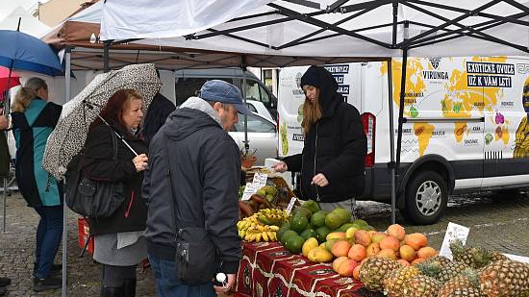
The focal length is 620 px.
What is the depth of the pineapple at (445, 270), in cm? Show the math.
Endpoints: (417, 265), (467, 267)
Real span ~ 23.0 cm
Span in pixels = sqrt((467 - 417)**2 + (267 - 265)**2) = 50 px
Depth = focal length * real span / span in pixels = 620 * 23.0 / 50 = 285.2 cm
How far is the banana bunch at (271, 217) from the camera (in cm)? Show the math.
Endpoints: (255, 213), (287, 219)
Real span ~ 23.5 cm
Span in pixels = sqrt((287 - 255)**2 + (219 - 213)**2) = 33 px
Depth = focal length * real span / span in pixels = 620 * 23.5 / 33 = 441.5 cm
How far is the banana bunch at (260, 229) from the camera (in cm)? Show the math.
Endpoints: (238, 228), (279, 228)
Real span ~ 28.4 cm
Span in pixels = 279 - 238 = 41 px
Depth = focal length * real span / span in pixels = 620 * 28.4 / 41 = 429.5 cm
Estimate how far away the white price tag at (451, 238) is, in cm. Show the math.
Endpoints: (460, 224), (449, 258)
Real span ~ 19.2 cm
Span in pixels = sqrt((460 - 449)**2 + (258 - 224)**2) = 36 px
Depth = focal length * real span / span in pixels = 620 * 19.2 / 36 = 330.7 cm
